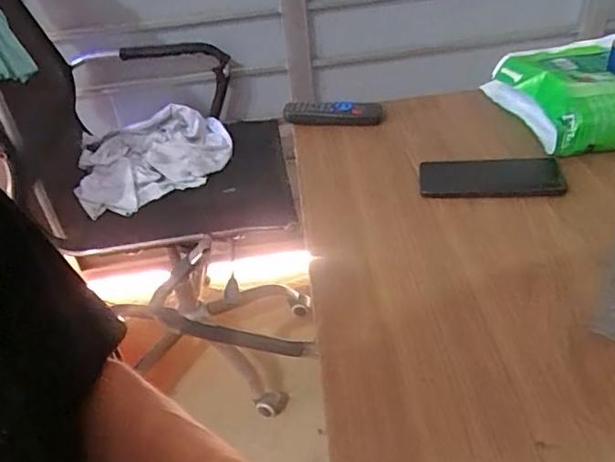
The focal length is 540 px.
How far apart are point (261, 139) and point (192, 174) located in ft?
0.629

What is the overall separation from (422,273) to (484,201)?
15.4 cm

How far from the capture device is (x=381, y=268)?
52.4 centimetres

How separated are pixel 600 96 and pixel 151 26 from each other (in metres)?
0.891

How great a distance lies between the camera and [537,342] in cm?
43.4

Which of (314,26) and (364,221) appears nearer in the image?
(364,221)

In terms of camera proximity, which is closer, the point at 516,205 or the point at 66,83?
the point at 516,205

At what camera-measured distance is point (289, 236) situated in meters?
0.988

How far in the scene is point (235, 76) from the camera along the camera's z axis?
1286 millimetres

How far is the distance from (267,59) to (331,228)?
81.3 cm

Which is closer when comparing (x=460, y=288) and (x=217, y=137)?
(x=460, y=288)

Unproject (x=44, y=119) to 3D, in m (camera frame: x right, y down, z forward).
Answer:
(-0.531, -0.225, 1.095)

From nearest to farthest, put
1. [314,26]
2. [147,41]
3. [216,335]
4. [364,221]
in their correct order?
1. [364,221]
2. [216,335]
3. [147,41]
4. [314,26]

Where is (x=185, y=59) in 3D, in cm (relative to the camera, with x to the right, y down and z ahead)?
(-27.8, -39.0, 123.9)

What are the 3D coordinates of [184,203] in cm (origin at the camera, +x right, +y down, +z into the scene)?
(-23.7, -5.4, 104.9)

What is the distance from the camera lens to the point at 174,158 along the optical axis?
3.698 feet

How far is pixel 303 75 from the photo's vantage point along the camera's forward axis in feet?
4.316

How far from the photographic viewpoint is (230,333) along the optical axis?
1.073 m

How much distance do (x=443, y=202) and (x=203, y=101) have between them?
85.4cm

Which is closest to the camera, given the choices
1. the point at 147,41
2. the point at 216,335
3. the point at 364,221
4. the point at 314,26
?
the point at 364,221

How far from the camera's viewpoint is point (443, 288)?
1.602 feet

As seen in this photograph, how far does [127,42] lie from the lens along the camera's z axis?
1.162 m

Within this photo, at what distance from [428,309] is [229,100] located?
0.938m
